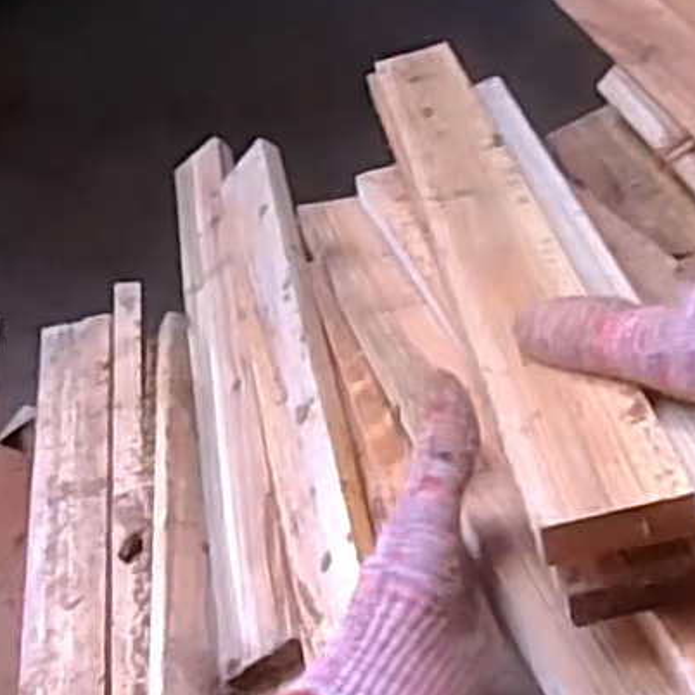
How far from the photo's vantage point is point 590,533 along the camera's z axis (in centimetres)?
34.8

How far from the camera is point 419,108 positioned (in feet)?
2.236

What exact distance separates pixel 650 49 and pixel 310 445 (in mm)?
317

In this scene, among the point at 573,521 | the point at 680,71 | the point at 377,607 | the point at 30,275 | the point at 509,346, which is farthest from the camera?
the point at 30,275

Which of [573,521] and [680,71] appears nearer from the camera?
[573,521]

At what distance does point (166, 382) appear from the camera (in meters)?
0.753

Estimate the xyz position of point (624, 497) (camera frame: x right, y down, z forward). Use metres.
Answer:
(0.090, 0.049, 0.349)

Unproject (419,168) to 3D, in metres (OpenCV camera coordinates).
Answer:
(0.040, -0.099, 0.607)

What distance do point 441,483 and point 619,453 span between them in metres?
0.076

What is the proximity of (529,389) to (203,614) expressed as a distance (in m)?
0.278

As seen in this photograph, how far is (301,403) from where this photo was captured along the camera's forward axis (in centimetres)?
64.2

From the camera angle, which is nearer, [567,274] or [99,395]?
[567,274]

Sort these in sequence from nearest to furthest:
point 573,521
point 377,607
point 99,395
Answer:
point 573,521, point 377,607, point 99,395

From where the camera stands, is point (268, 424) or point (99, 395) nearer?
point (268, 424)

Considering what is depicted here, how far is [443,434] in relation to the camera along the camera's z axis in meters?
0.419

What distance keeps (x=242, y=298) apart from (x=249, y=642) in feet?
0.891

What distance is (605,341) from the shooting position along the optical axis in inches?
15.45

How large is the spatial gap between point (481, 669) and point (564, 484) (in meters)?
0.083

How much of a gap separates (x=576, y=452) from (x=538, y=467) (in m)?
0.014

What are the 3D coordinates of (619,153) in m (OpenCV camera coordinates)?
(0.175, -0.124, 0.709)

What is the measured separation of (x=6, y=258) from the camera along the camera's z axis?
210.6cm

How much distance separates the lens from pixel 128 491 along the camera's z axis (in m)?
0.693

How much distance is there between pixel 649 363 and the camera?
0.379 metres
